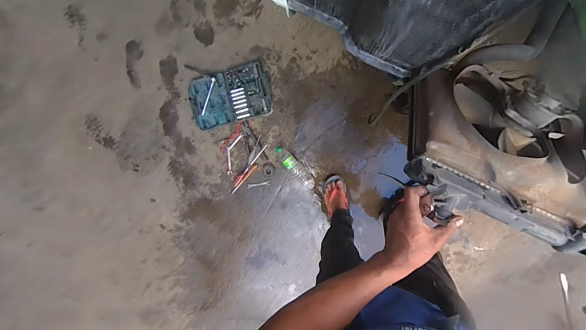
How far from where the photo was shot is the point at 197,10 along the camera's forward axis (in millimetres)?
1240

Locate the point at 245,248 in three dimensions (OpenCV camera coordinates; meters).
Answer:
(-0.237, 0.418, 1.345)

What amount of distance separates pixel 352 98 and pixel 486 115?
758 millimetres

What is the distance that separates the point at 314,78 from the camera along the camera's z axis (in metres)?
1.23

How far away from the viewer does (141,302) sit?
1.41 m

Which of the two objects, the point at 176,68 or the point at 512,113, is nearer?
the point at 512,113

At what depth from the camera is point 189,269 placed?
54.53 inches

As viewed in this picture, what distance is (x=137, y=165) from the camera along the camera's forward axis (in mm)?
1339

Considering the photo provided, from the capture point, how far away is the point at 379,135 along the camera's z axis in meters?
1.25

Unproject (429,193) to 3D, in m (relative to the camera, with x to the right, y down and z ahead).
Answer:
(0.226, 0.047, 0.446)

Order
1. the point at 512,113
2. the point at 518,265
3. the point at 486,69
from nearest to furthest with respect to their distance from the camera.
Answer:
1. the point at 512,113
2. the point at 486,69
3. the point at 518,265

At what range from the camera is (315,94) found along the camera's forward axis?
4.090 feet

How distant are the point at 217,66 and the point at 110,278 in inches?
48.44

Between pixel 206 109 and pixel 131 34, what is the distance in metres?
0.53

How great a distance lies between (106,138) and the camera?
1361 millimetres

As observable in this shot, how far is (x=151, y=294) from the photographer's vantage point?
140.4 centimetres

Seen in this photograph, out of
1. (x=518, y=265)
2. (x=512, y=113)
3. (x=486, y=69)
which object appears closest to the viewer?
(x=512, y=113)

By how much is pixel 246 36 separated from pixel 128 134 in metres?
0.76

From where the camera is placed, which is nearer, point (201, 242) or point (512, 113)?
point (512, 113)

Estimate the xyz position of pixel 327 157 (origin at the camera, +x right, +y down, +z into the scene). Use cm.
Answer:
(16.5, -3.8, 127.9)

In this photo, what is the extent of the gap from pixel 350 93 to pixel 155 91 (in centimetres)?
92.8

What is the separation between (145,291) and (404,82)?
5.052 ft
